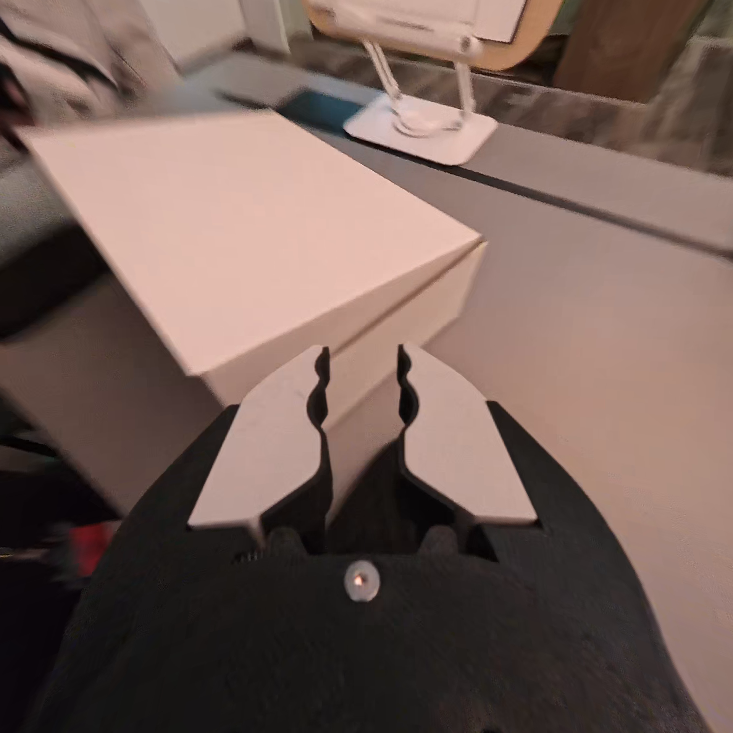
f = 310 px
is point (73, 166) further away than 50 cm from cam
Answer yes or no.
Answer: no
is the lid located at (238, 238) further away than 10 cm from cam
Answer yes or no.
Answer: yes
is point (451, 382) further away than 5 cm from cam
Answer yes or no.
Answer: yes
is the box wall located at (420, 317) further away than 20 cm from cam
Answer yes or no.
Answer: yes
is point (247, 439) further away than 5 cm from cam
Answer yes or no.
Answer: yes
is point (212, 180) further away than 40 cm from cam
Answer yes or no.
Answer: no
